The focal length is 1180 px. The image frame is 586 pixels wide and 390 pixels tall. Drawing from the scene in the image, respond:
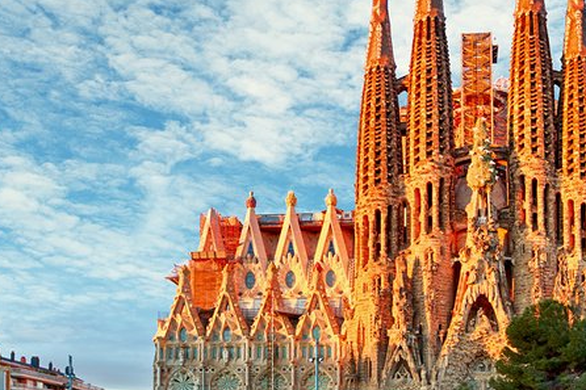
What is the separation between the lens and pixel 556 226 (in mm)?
65316

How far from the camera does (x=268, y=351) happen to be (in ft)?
232

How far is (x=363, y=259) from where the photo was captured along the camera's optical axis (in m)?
67.6

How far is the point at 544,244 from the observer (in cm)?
6424

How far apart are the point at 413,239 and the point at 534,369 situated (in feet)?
84.2

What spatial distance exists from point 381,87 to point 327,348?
15872 mm

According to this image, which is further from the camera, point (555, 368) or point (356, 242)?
point (356, 242)

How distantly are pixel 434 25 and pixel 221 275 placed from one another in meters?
22.3

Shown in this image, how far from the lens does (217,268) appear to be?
7904 centimetres

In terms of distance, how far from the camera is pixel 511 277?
65.8 meters

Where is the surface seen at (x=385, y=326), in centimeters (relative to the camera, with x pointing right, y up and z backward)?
(518, -735, -6573)

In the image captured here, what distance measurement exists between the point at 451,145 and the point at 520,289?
9.33 meters

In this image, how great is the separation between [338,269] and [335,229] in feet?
9.88

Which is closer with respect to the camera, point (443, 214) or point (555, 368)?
point (555, 368)

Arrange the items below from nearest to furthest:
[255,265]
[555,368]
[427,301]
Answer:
1. [555,368]
2. [427,301]
3. [255,265]

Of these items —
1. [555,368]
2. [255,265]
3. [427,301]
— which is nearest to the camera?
[555,368]

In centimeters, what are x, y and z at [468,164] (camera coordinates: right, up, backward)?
(1059, 182, -7071)

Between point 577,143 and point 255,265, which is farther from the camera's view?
point 255,265

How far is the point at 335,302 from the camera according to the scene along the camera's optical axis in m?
75.8

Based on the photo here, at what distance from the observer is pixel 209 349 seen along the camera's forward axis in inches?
2812

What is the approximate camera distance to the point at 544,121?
66.1 m

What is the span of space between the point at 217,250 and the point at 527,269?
23.8m

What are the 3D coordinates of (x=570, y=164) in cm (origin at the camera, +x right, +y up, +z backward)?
(1553, 169, -6519)
